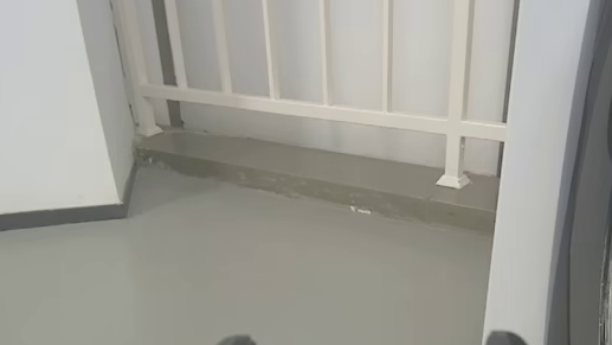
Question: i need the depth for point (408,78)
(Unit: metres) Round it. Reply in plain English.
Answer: Around 1.5 m.

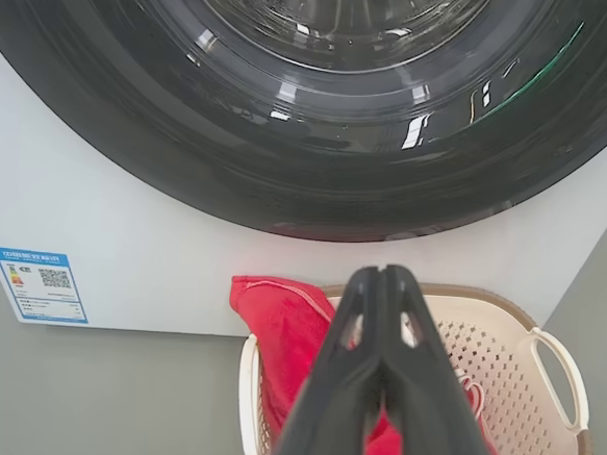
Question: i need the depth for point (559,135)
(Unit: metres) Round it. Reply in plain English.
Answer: Around 0.4 m.

